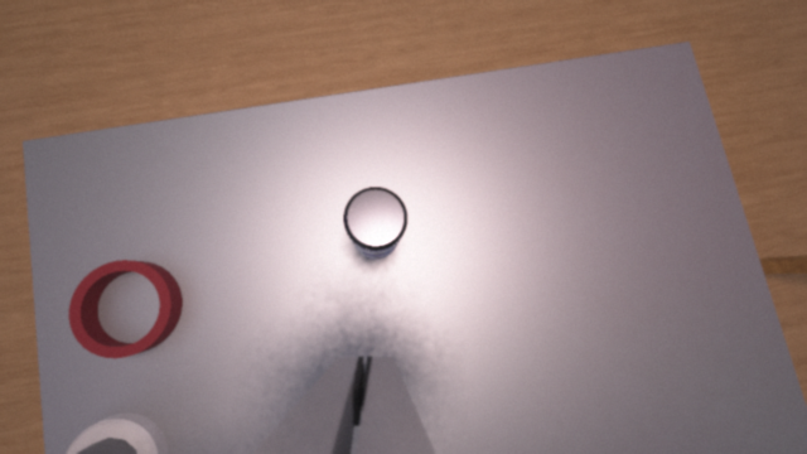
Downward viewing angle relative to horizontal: 81°
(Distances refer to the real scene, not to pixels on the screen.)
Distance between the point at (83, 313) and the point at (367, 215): 322 millimetres
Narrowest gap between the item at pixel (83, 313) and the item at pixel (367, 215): 194 millimetres
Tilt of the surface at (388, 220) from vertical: 90°
